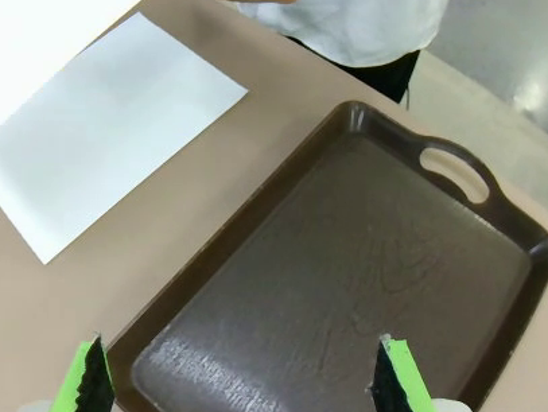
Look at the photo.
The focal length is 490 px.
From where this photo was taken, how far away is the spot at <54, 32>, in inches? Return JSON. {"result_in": 12.4}
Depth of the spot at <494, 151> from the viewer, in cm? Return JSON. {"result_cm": 164.0}
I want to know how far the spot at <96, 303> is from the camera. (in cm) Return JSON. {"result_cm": 43.6}
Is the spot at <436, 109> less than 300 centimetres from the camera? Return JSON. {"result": true}
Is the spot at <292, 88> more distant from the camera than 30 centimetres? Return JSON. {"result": true}
